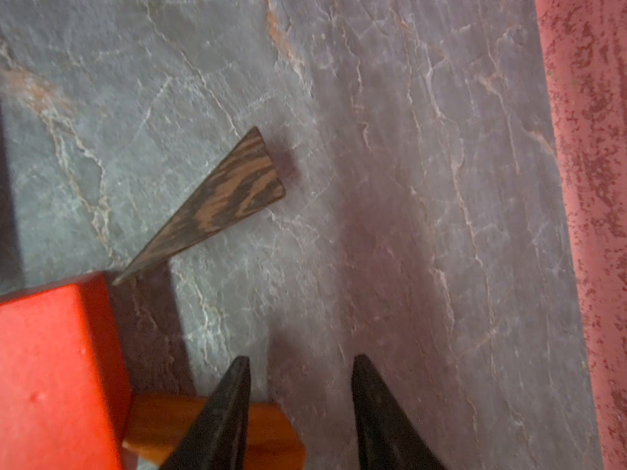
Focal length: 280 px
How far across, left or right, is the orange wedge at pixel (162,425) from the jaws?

left: 44 millimetres

